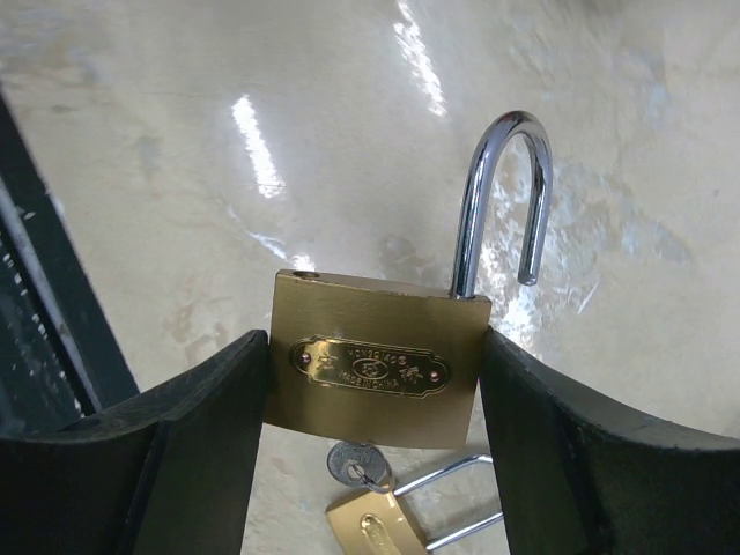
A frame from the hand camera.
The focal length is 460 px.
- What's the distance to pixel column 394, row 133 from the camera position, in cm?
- around 25 cm
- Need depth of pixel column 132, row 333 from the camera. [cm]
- around 28 cm
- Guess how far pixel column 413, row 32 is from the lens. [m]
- around 0.25 m
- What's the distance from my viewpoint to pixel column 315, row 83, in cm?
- around 25 cm
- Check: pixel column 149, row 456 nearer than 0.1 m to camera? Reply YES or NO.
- YES
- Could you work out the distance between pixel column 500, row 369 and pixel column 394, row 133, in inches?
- around 7 in
